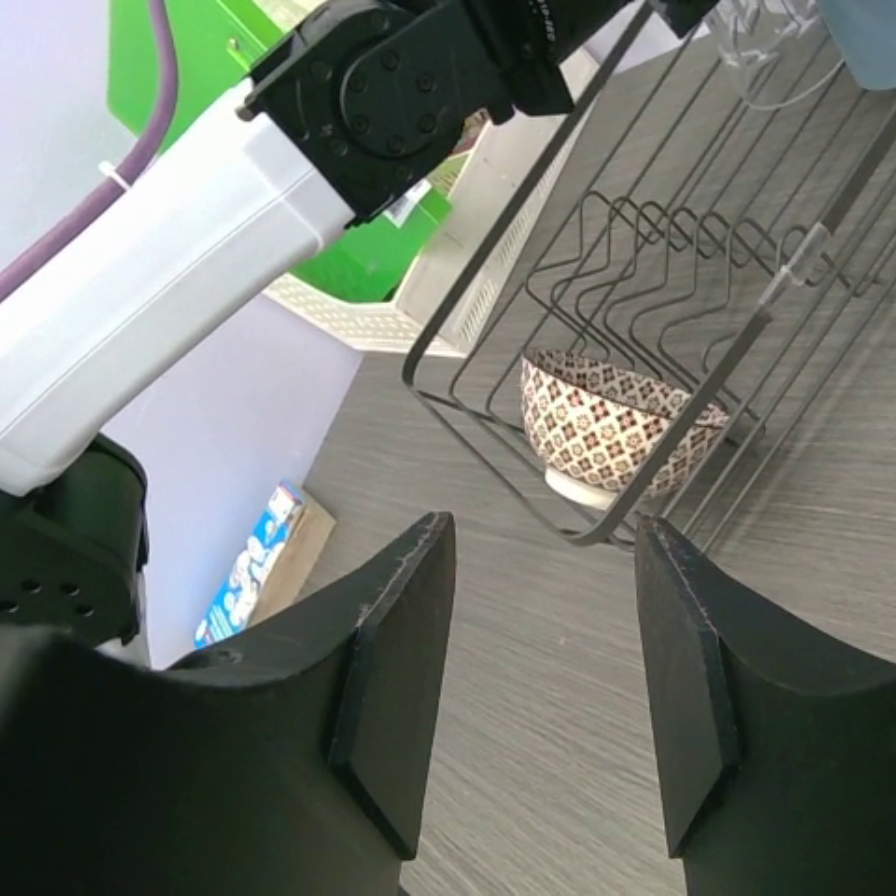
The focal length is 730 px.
From the tips of the fingers, how far forward along the approach axis is the bowl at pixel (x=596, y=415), in millimetres?
143 mm
need to line the fingers up with the bowl, which way, left or right?
right
What depth does the camera see the light blue cup at, in millimetres?
391 mm
Is the light blue cup leftward or rightward of the gripper?
right
